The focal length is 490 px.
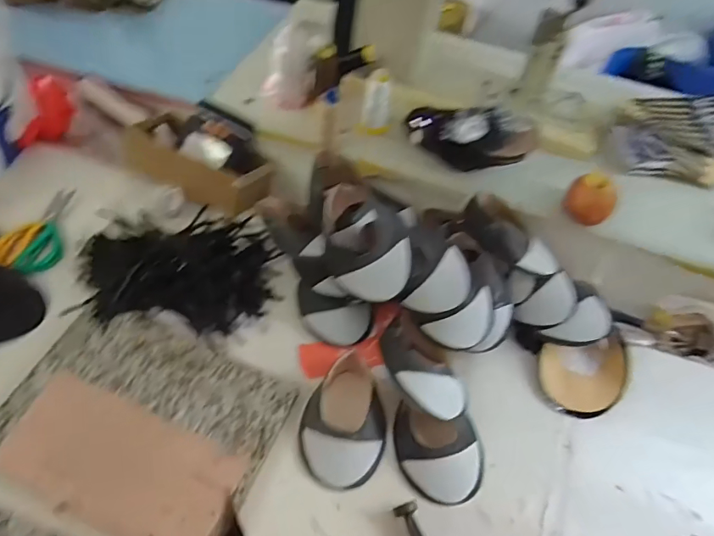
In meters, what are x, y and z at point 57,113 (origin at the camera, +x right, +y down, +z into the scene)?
(-0.668, -0.344, 1.059)

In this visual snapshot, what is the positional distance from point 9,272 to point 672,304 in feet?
3.946

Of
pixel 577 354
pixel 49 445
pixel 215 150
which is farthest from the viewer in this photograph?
pixel 215 150

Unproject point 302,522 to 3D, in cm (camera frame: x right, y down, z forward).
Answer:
(-7.5, 34.5, 64.6)

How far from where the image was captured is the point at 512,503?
70.9 cm

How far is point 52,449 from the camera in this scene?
0.661m

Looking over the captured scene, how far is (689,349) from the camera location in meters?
0.935

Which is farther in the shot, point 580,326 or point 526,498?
point 580,326

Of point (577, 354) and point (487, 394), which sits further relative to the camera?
point (577, 354)

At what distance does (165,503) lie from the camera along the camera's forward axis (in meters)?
0.655

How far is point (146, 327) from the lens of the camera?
2.540 feet

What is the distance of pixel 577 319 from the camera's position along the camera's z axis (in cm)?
80.9

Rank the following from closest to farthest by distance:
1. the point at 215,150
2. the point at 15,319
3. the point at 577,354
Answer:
the point at 15,319, the point at 577,354, the point at 215,150

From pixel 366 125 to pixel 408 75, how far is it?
0.163 metres

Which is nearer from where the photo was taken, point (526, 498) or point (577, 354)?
point (526, 498)

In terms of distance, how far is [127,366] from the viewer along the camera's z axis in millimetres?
733

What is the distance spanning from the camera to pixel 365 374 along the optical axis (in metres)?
0.738

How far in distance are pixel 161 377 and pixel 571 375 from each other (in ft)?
2.221

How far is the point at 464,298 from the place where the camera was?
0.759m

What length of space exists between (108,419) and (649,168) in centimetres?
109.3

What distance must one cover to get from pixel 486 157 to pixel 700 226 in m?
0.480

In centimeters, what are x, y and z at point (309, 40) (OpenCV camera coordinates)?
(-9.8, -45.7, 98.9)

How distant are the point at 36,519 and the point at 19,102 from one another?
805mm
